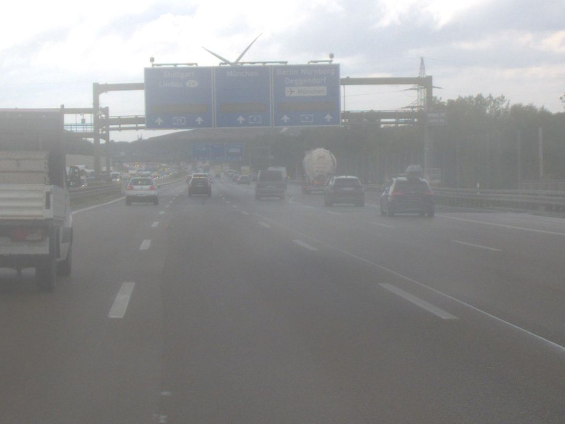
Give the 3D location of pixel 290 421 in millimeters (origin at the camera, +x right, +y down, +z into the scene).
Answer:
(46, 1272, 11086)

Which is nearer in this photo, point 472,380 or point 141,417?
point 141,417

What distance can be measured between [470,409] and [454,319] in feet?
22.9

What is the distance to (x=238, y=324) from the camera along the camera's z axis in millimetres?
17427

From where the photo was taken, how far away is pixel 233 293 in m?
22.3

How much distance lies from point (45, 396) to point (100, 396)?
366 mm

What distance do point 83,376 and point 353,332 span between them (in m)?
4.57

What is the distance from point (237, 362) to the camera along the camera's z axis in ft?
47.6

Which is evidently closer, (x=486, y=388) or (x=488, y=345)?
(x=486, y=388)

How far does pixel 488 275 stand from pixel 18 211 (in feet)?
30.1

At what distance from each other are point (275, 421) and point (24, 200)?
9.28 meters

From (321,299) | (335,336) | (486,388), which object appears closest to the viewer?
(486,388)

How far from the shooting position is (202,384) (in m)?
12.8

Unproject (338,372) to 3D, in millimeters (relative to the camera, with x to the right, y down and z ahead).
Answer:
(426, 1219, 13877)

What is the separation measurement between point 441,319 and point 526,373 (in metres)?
5.06

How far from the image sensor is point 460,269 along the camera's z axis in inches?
1109

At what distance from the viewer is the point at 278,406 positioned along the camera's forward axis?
465 inches

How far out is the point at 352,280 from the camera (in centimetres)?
2511

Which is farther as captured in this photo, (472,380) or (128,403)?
(472,380)

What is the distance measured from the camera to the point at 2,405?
37.9ft

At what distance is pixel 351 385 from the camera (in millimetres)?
12981

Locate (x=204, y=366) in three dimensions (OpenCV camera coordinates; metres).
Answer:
(-0.60, 1.19, 14.09)

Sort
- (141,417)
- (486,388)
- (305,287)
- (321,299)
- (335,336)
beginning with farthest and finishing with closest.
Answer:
(305,287) → (321,299) → (335,336) → (486,388) → (141,417)
